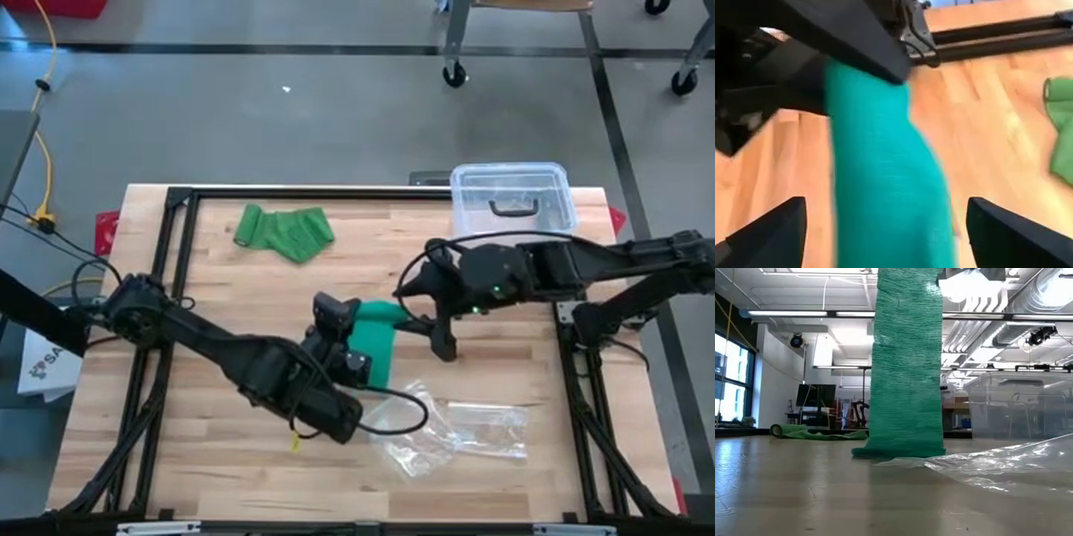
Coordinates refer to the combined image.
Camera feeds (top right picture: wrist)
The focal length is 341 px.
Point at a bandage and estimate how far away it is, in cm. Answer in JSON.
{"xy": [881, 193], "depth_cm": 9.9}
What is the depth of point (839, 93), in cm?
12.1
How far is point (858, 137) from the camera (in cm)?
10.7
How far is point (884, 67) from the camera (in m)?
0.121
